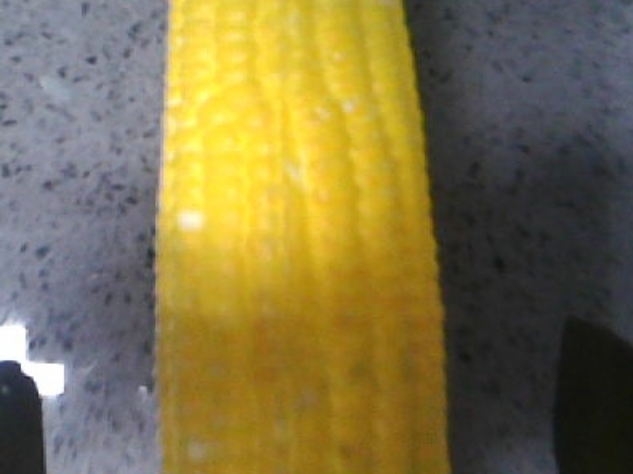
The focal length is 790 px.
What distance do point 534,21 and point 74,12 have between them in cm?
9.5

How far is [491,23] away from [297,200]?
0.070m

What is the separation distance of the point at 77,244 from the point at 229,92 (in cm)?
5.6

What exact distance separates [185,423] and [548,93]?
10.1cm

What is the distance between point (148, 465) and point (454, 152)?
9.1cm

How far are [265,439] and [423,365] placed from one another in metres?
0.028

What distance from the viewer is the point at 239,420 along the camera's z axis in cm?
12.0

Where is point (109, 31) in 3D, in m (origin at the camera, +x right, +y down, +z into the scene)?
(-0.042, -0.042, 0.157)

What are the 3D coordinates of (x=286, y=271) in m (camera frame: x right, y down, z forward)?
(-0.005, 0.005, 0.122)

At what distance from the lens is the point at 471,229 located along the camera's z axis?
0.168 m

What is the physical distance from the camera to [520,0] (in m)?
0.165

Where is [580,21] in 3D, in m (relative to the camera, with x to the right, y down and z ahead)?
(0.056, -0.045, 0.167)

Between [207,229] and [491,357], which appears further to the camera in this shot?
[491,357]

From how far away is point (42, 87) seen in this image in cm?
15.7

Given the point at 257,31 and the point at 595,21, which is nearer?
the point at 257,31

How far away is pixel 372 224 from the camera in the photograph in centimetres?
12.5

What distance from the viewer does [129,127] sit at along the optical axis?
15.9 centimetres

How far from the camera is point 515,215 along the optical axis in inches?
6.66

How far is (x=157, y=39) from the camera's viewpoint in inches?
6.23

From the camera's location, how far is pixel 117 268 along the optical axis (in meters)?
0.161

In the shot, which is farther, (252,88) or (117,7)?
(117,7)
